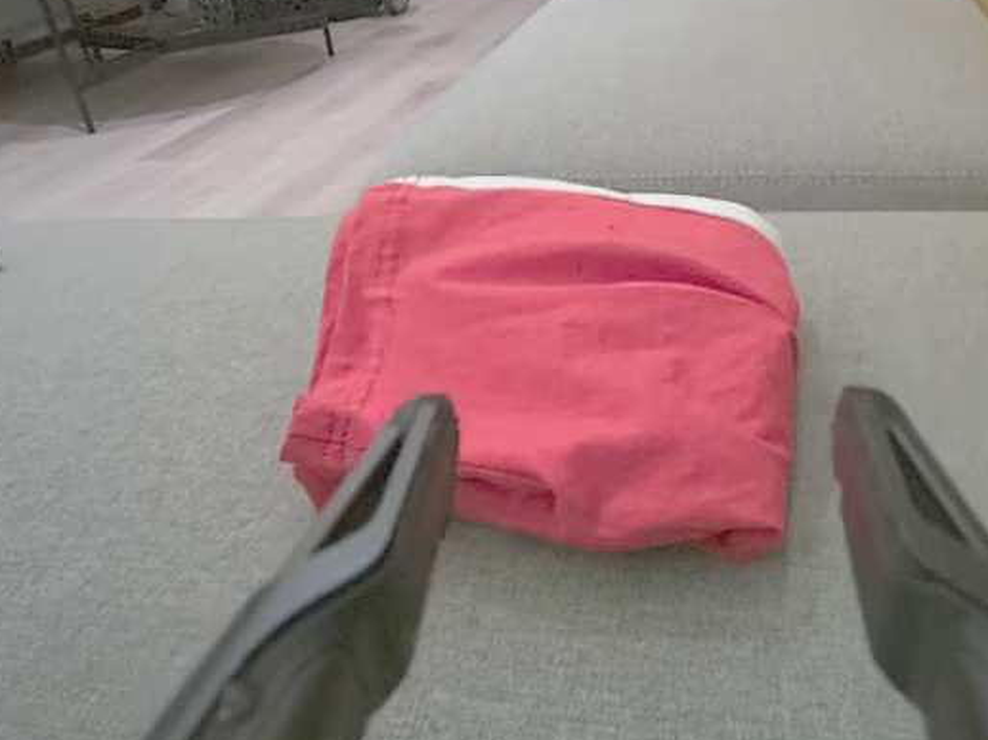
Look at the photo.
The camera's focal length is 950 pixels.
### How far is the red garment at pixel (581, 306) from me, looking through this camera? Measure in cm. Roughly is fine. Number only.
30

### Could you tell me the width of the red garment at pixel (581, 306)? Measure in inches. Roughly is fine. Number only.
6

